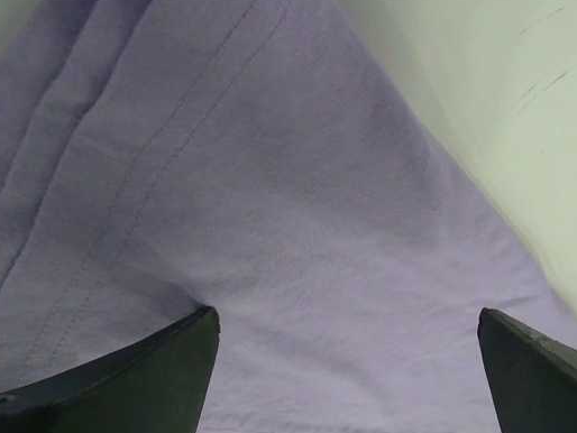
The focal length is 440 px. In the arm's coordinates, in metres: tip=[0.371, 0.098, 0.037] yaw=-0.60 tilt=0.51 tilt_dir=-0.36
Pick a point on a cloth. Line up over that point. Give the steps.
Cloth: at (218, 151)
Going straight down, the gripper lands at: (320, 278)
Gap right in the picture ~ -0.026 m
Gap up in the picture ~ 0.059 m
Picture right, in the arm's axes = (cos(yaw), sin(yaw)) = (cos(-0.60), sin(-0.60)) = (0.825, -0.565)
Picture up, in the arm's axes = (-sin(yaw), cos(yaw)) = (0.565, 0.825)
Move = gap right * picture right + gap up * picture up = -0.026 * (0.825, -0.565) + 0.059 * (0.565, 0.825) = (0.012, 0.063) m
Target = tip + move = (0.371, 0.098) + (0.012, 0.063) = (0.383, 0.161) m
Distance to move = sqrt(0.012**2 + 0.063**2) = 0.064 m
Lined up to begin with (within 0.02 m)? 0.064 >= 0.02, so no
